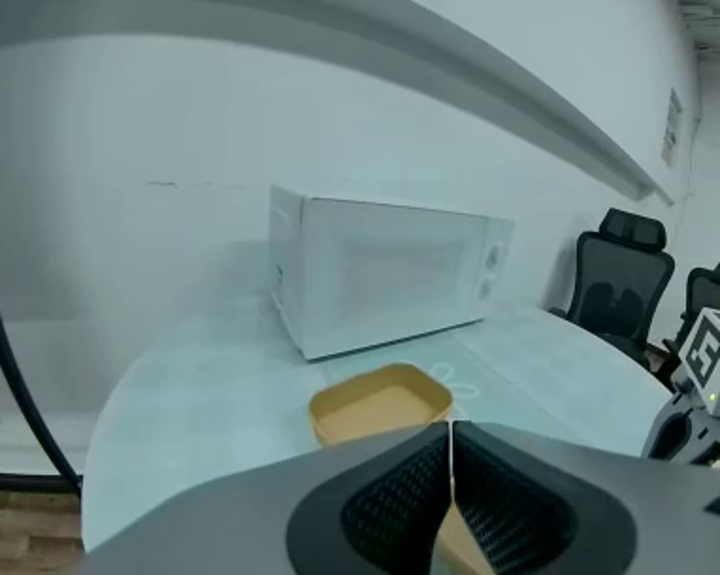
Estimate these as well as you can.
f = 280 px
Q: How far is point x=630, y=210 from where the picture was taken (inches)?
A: 56.5 inches.
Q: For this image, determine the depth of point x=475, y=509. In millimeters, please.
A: 79 millimeters.
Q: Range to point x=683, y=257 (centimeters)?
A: 151.9 centimeters.
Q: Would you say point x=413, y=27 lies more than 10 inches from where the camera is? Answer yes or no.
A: Yes.
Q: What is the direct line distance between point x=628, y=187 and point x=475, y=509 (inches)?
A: 90.9 inches.
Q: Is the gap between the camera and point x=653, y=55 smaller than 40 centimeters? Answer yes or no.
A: No.
